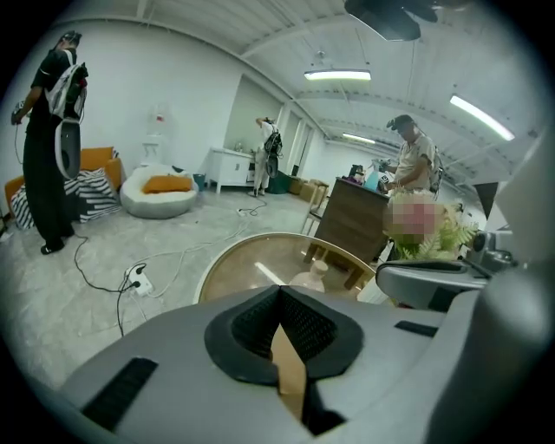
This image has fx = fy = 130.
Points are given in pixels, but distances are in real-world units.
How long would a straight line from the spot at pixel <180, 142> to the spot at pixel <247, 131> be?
1.47m.

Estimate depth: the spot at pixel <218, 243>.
1.05m.

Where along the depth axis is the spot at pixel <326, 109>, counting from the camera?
3.08m.

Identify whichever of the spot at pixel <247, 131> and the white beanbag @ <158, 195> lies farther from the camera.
The spot at pixel <247, 131>.

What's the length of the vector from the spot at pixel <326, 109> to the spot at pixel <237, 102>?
2.66m.

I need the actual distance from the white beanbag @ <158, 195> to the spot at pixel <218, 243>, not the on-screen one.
0.86m.

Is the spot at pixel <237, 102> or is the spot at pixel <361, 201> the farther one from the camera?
The spot at pixel <237, 102>.

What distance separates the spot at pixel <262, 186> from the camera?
2.81m.

